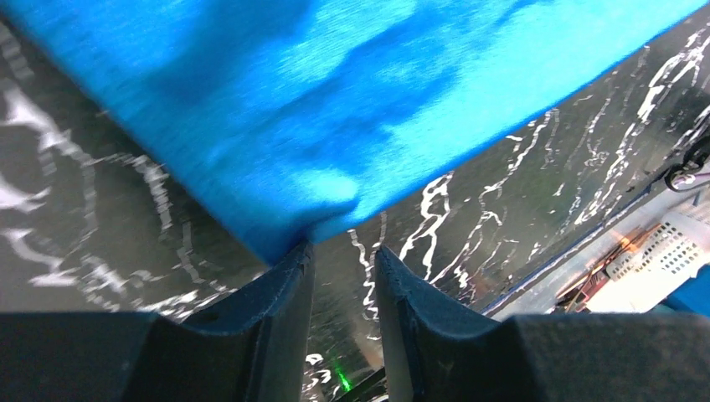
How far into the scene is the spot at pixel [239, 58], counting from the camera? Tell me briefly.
Somewhere near 0.087m.
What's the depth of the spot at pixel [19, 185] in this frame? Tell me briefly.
About 0.080m from the camera.
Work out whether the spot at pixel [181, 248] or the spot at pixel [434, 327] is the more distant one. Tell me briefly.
The spot at pixel [181, 248] is the farther one.
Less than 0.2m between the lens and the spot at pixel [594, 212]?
No.
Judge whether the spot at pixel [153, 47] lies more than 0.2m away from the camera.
No.
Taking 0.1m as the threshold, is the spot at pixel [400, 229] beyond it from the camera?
Yes.
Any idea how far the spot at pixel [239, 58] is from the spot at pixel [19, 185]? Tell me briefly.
Close to 0.057m.
